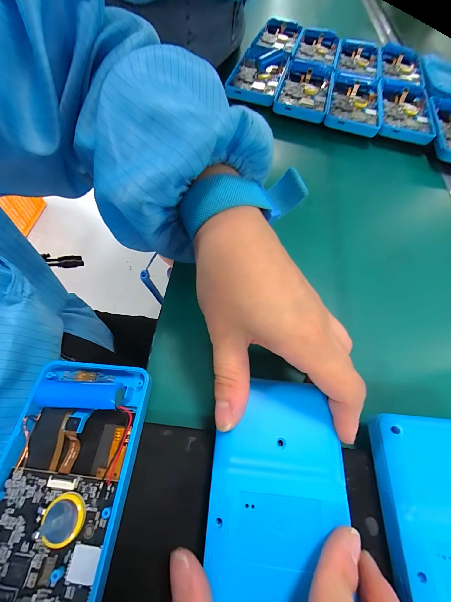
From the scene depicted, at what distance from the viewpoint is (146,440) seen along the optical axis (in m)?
0.146

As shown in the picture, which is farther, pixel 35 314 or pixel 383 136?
pixel 383 136

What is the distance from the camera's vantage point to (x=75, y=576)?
0.109 metres

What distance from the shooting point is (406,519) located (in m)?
0.125

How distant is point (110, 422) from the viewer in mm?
144

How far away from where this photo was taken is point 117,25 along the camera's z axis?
153 mm

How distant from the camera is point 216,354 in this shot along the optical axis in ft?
0.426

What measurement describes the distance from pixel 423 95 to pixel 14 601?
62.3cm

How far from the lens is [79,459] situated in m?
0.134

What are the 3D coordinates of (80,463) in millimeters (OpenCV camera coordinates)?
(-81, 91, 134)

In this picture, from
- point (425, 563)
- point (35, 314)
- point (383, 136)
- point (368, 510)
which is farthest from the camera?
point (383, 136)

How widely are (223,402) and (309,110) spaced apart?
366 mm

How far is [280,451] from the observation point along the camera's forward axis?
0.434ft

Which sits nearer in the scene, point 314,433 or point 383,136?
point 314,433

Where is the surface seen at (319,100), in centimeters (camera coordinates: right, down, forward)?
(12.7, -27.2, 32.6)

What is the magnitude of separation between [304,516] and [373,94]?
48.6 cm

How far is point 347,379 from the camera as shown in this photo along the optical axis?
0.115m

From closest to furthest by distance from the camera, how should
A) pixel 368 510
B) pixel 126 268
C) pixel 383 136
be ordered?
1. pixel 368 510
2. pixel 383 136
3. pixel 126 268

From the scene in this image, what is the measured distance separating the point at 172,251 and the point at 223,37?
17.50 inches

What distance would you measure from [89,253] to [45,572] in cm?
110.4

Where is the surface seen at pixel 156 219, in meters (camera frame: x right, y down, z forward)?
(-0.033, -0.039, 0.115)
